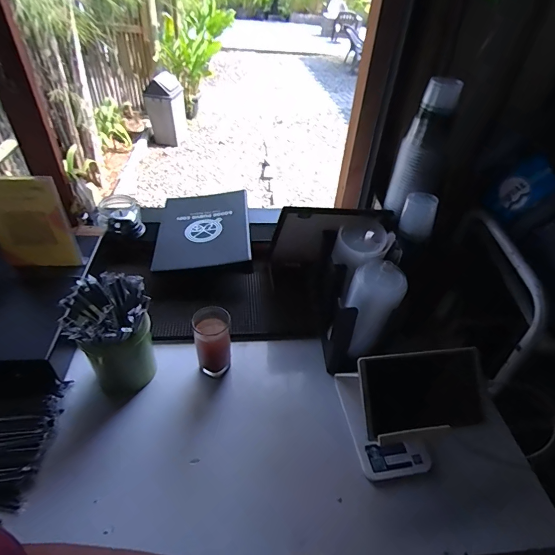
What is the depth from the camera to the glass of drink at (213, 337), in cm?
70.4
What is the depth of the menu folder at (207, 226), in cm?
96.4
